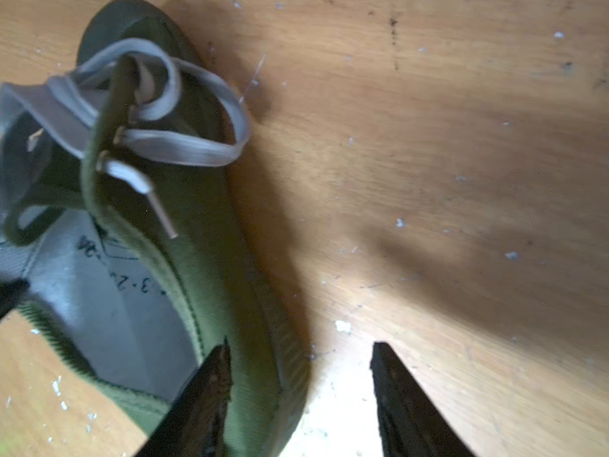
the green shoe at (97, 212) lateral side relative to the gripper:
left
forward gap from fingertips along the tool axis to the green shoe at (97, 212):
3.5 centimeters
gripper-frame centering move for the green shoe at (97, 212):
left by 7.5 centimeters, up by 3.0 centimeters
